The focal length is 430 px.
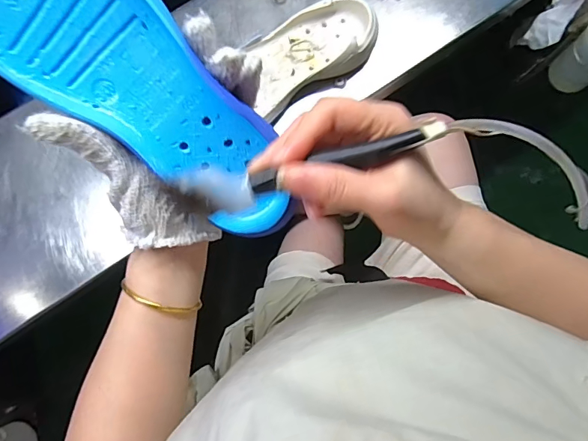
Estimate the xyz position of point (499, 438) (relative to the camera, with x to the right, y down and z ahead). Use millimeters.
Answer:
(90, 96, 185)

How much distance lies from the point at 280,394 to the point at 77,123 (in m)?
0.195

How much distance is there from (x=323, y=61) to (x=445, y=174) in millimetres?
227

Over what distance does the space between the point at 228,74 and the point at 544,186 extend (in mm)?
1232

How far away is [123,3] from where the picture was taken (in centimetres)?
25.0

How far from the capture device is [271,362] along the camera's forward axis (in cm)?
27.3

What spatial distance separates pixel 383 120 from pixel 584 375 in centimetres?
16.3

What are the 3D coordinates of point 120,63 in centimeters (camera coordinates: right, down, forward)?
(-10.6, -9.6, 26.4)

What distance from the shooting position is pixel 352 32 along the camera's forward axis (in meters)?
0.526

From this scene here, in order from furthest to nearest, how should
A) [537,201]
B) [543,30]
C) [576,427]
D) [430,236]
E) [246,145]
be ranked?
[537,201] → [543,30] → [246,145] → [430,236] → [576,427]

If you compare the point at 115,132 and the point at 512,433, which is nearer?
the point at 512,433

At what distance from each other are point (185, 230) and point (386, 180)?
5.95 inches

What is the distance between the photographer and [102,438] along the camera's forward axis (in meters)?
0.293

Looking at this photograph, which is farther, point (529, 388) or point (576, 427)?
point (529, 388)

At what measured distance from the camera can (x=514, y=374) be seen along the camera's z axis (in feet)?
0.713

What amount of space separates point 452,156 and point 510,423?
1.477 ft

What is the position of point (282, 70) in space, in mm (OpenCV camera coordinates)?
(-15, -183, 526)

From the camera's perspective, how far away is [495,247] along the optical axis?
278mm

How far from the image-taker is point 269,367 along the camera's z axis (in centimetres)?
26.6

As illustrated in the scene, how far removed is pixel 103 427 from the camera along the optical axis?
295 millimetres

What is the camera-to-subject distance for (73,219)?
21.02 inches

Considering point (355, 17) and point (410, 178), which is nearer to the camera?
point (410, 178)

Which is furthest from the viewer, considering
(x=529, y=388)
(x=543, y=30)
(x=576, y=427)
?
(x=543, y=30)
